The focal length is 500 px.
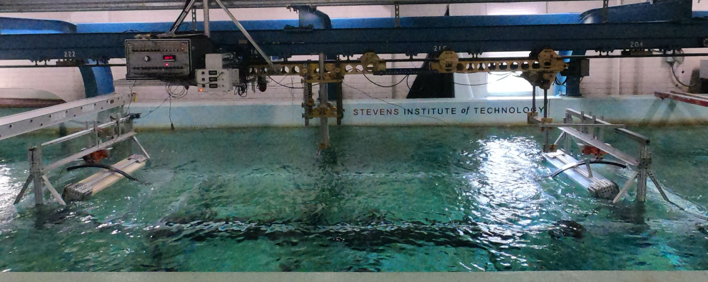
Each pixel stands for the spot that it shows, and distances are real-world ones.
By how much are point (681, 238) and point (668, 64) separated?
8213 mm

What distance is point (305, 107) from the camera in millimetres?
6238

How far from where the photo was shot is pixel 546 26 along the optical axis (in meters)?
5.43

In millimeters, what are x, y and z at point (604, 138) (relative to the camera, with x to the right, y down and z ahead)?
(4074, -38, 8172)

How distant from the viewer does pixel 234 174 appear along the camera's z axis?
6383mm

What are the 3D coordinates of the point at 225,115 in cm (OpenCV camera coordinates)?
(-257, -51, 1003)

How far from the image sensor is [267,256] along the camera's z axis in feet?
12.9

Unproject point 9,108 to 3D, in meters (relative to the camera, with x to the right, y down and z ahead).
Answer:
(-7.00, -0.67, 10.20)

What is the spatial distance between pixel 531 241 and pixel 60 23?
7.19m

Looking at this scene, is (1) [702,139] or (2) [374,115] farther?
(2) [374,115]

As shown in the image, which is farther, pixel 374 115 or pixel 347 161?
pixel 374 115

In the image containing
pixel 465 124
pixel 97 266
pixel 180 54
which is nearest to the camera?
pixel 97 266

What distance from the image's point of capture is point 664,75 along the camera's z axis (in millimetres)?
10898

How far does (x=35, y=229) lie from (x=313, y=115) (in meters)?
2.97

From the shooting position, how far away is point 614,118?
9.81 m

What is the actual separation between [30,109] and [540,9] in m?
10.9

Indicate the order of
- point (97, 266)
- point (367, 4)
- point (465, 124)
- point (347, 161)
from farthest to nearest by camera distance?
1. point (465, 124)
2. point (347, 161)
3. point (367, 4)
4. point (97, 266)

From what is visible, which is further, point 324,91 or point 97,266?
point 324,91

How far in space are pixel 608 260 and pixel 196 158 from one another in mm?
5534

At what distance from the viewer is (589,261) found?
3.73 metres

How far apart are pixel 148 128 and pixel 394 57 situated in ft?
17.7

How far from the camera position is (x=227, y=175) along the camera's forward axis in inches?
250

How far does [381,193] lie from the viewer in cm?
553
